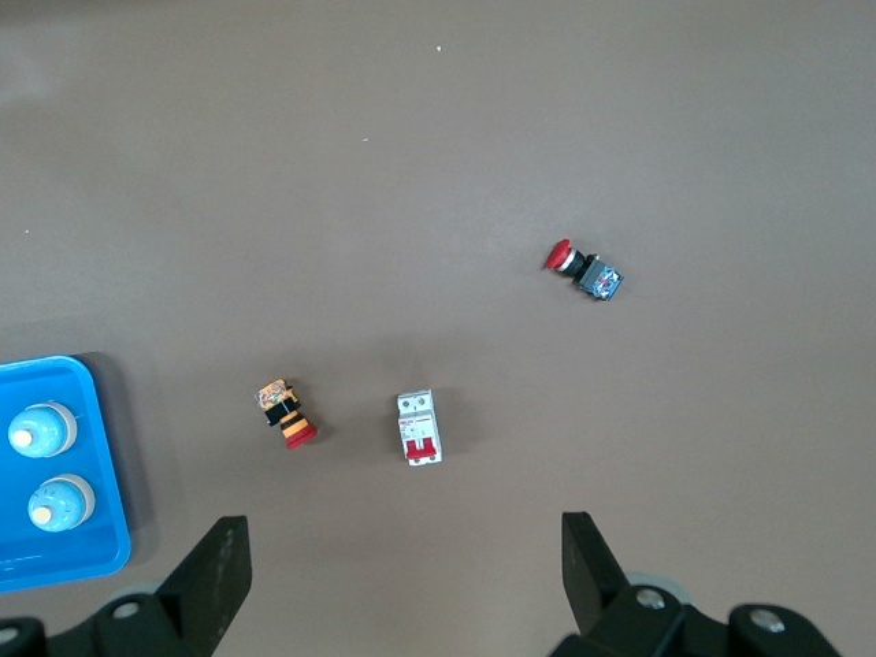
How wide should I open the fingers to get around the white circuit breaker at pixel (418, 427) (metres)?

approximately 0.039 metres

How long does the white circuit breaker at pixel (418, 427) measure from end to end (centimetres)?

approximately 7.7 centimetres

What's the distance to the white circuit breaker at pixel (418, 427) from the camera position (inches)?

approximately 21.9 inches

